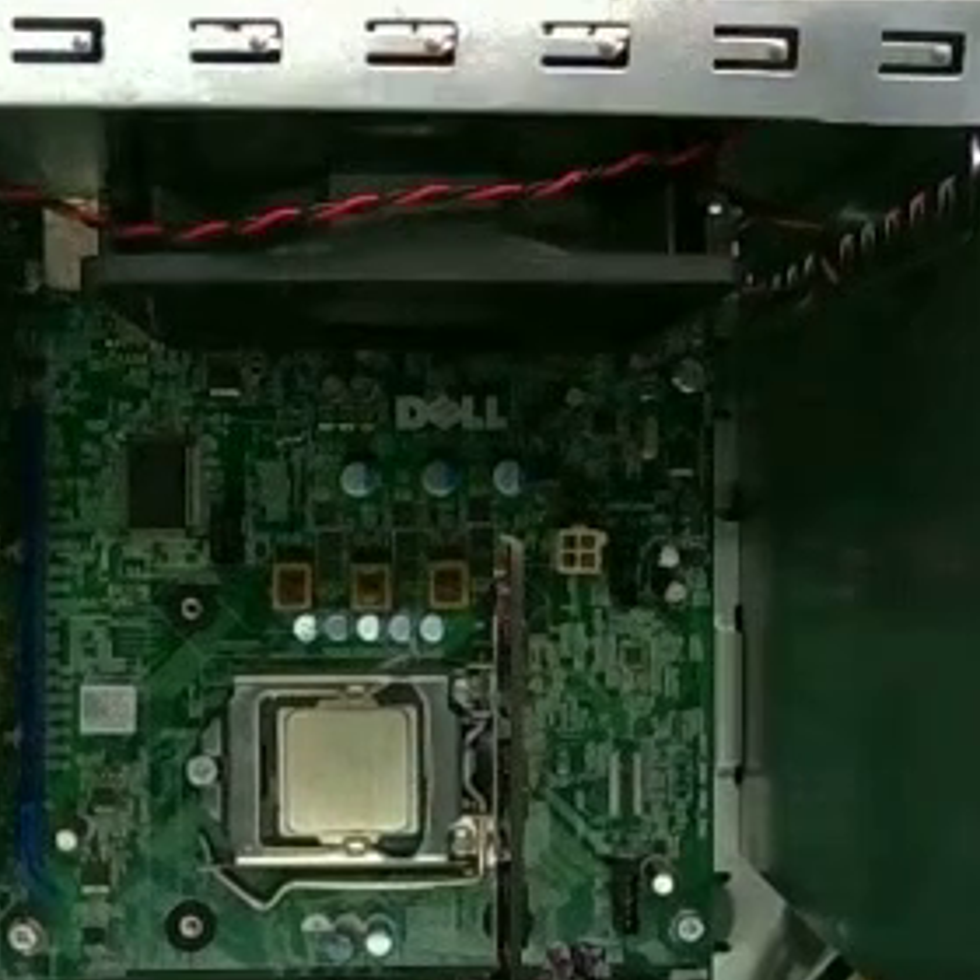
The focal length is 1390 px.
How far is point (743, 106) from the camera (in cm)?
17.7
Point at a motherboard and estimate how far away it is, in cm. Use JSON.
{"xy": [148, 691], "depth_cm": 32.8}
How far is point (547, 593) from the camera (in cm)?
33.1
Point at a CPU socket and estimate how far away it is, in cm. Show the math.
Pixel: (344, 778)
Edge pixels: (224, 778), (458, 768)
Apparent size = √((458 − 224)² + (778 − 768)²) = 234 px
Real size ≈ 5.5 cm
Distance = focal length × real size / apparent size = 1390 × 5.5 / 234 = 32.7 cm
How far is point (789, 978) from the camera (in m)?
0.341
